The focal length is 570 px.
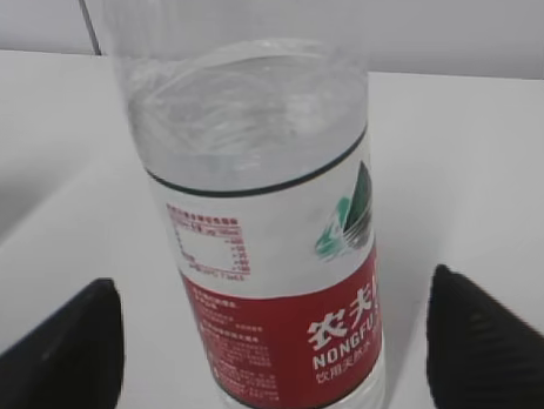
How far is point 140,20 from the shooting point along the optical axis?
1.792ft

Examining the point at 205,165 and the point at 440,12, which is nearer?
the point at 205,165

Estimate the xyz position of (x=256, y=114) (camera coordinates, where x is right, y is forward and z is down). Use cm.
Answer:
(-0.3, 12.9, -2.0)

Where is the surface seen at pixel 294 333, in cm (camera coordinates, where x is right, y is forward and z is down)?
(0.6, 16.4, 3.6)

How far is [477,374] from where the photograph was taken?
9.5cm

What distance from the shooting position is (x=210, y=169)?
0.14 metres

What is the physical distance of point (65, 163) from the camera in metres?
0.41

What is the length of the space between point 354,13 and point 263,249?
0.35m

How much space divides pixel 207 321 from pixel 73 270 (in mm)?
168

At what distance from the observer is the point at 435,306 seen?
11.4 cm

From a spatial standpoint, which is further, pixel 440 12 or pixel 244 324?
pixel 440 12

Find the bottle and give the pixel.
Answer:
(272,245)

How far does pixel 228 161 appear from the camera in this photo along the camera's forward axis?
5.24 inches

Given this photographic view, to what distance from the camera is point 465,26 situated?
0.42 metres

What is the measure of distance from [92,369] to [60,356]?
0.01 metres

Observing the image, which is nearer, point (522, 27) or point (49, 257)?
point (49, 257)

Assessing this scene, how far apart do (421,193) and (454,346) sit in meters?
0.23

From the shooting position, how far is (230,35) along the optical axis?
51.3cm
